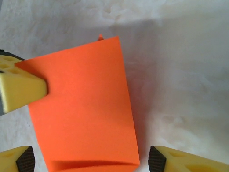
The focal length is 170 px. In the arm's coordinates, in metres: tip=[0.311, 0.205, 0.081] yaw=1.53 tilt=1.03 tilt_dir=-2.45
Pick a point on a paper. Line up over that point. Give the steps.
Paper: pixel (86, 110)
Spot straight below the gripper: (155, 146)
Offset right in the image ≈ -0.036 m
Offset up in the image ≈ 0.030 m
Image right, in the arm's axes = (cos(yaw), sin(yaw)) = (cos(1.53), sin(1.53)) = (0.041, 0.999)
Image up, in the arm's axes = (-sin(yaw), cos(yaw)) = (-0.999, 0.041)
Move = offset right · image right + offset up · image up = -0.036 · (0.041, 0.999) + 0.030 · (-0.999, 0.041) = (-0.031, -0.035) m
Goal = tip + move = (0.311, 0.205) + (-0.031, -0.035) = (0.280, 0.170) m
Distance to move = √((-0.031)² + (-0.035)²) = 0.047 m
Lined up before the move (within 0.02 m)? 0.047 ≥ 0.02, so no
